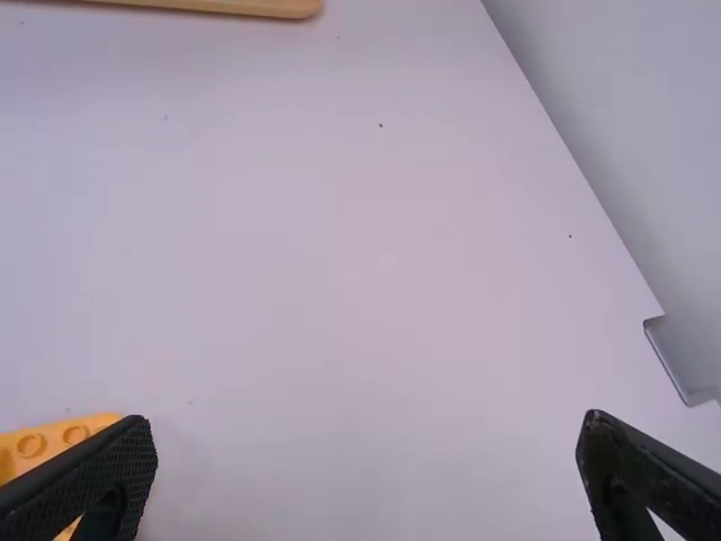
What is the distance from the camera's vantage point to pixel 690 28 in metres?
0.323

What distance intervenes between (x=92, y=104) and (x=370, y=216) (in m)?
0.197

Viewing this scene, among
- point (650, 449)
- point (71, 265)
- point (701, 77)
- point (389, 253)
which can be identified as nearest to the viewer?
point (650, 449)

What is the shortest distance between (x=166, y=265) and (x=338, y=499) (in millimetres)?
157

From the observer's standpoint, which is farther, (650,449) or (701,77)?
(701,77)

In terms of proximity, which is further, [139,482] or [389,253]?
[389,253]

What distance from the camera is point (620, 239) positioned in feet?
1.208

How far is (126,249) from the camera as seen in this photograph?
0.816 ft

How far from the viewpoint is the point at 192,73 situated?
0.322 m

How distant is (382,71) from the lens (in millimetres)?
383

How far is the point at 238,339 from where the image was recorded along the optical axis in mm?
242

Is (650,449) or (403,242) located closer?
(650,449)

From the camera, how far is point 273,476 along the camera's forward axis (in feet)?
0.709

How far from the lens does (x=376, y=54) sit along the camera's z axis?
39.2 centimetres

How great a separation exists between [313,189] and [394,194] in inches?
2.35

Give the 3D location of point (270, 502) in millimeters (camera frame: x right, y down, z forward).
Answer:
(-44, 109, 211)

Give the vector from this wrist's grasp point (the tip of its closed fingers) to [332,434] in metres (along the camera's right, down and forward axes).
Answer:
(-0.016, 0.049, 0.138)

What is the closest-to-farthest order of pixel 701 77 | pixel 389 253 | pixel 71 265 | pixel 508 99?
pixel 71 265, pixel 389 253, pixel 701 77, pixel 508 99

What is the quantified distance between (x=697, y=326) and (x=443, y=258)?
0.215 m

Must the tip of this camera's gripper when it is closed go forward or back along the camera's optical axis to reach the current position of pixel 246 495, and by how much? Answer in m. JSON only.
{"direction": "forward", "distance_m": 0.114}

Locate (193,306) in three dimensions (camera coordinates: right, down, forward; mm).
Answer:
(-93, 17, 244)

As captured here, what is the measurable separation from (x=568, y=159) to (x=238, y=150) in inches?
11.39

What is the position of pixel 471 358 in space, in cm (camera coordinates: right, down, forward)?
(6.8, 5.2, 27.6)

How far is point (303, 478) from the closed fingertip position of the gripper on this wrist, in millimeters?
144

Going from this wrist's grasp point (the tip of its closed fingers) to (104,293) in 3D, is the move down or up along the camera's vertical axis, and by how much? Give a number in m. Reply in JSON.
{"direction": "up", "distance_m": 0.025}

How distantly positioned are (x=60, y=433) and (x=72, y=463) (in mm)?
140

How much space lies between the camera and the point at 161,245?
10.06 inches
